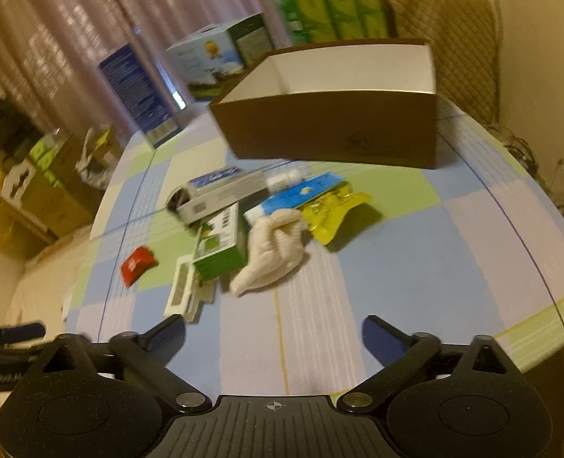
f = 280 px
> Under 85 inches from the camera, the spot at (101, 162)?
Yes.
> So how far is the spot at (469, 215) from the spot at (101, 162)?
53.8 inches.
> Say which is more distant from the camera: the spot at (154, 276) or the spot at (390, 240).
The spot at (154, 276).
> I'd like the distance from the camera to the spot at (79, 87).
49.9 inches.
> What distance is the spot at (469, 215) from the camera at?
11.4 inches.
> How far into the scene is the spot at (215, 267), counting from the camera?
11.9 inches.
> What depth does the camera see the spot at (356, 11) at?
20.5 inches.
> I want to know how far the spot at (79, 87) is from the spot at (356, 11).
64.7 inches.
